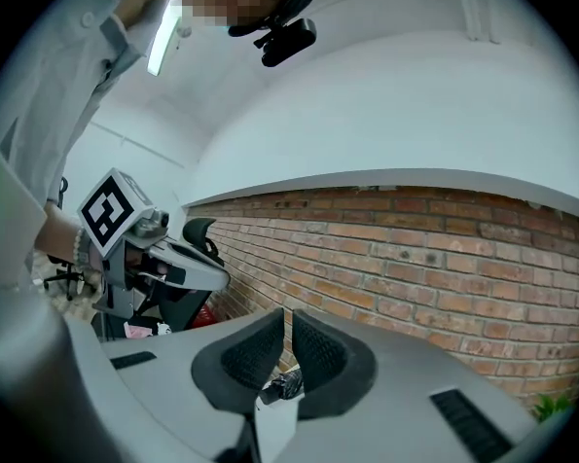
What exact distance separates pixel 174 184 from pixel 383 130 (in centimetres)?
313.1

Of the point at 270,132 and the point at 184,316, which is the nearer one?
the point at 184,316

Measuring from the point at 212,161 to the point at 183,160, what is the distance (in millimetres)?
1502

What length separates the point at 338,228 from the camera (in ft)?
2.019

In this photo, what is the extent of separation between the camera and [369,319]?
17.04 inches

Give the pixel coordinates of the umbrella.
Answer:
(283, 384)

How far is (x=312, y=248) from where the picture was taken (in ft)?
2.159

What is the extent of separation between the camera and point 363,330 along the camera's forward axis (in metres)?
0.068

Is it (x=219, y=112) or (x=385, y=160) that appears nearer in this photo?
(x=385, y=160)

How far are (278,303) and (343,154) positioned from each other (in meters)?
0.729

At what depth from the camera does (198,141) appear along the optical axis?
7.845 ft

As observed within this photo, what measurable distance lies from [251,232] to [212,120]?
2.603 m

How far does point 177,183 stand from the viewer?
229.6cm

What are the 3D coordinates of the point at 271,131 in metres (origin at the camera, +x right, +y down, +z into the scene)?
(-0.125, -0.690, 0.900)

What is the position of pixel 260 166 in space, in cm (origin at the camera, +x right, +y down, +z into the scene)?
(-17.4, -38.9, 83.0)

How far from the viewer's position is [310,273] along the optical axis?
62.5 centimetres

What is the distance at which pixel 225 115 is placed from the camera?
79.17 inches

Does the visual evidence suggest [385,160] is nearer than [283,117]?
Yes
